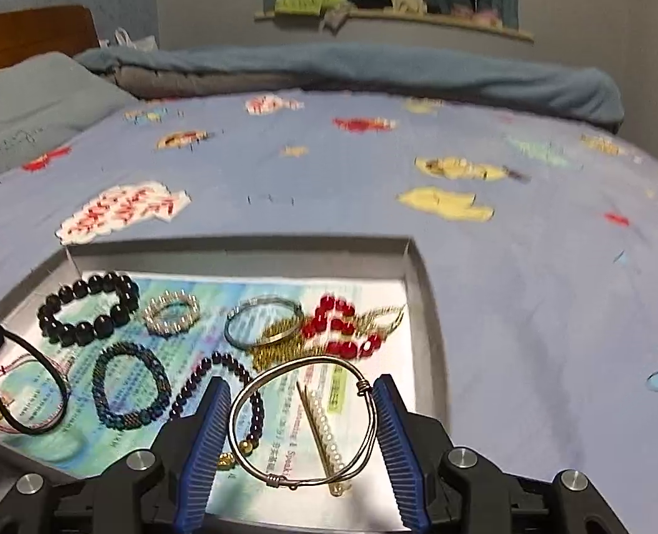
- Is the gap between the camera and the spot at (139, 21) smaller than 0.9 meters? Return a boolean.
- False
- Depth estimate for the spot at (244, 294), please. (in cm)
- 26.3 centimeters.
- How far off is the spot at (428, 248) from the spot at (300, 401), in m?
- 0.179 meters.
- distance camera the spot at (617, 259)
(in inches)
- 11.6 inches.
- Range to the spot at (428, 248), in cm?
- 31.0 centimeters.
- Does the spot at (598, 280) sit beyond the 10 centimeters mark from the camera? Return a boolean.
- True
